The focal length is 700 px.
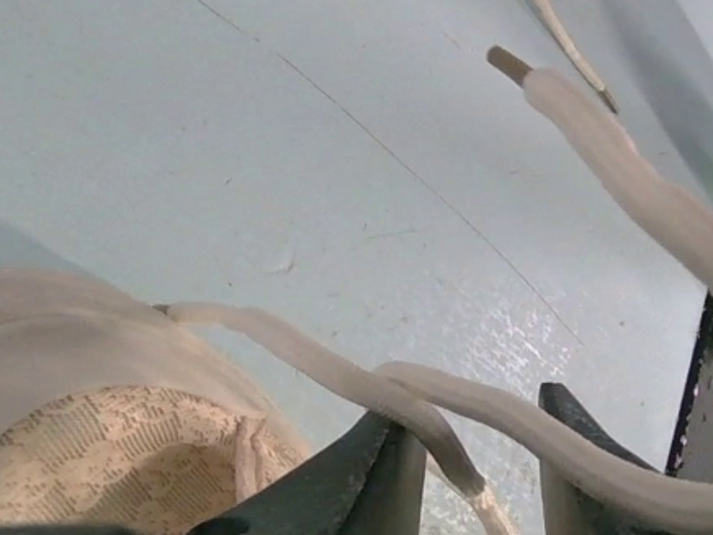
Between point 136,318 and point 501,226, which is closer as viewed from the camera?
point 136,318

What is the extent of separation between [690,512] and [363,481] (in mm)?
41

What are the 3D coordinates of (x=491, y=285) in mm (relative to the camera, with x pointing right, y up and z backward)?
(59, -8, -299)

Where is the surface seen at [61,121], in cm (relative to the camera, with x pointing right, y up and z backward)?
(-7.8, 3.9, -21.0)

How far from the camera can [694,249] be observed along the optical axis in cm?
6.4

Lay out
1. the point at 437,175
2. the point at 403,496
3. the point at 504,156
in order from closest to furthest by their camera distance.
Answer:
the point at 403,496 → the point at 437,175 → the point at 504,156

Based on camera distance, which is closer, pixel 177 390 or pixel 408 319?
pixel 177 390

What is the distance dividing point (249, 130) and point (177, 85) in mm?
25

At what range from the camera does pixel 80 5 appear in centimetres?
21.9

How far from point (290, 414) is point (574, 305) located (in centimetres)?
16.3

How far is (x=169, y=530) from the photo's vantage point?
175 mm

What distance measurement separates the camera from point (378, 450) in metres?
0.10

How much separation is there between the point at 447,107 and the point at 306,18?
7.0 cm

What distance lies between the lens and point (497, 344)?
296 mm

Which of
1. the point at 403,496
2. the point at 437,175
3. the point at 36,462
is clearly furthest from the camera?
the point at 437,175

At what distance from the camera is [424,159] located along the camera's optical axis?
28.7cm

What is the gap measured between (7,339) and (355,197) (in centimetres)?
14.0

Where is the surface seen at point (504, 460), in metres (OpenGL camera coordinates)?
(0.062, -0.081, -0.287)

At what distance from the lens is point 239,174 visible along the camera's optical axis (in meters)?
0.24

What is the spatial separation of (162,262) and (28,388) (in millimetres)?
77

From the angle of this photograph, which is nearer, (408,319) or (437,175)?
(408,319)

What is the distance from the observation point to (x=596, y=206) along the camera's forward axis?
354 millimetres

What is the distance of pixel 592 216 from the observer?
0.35 meters
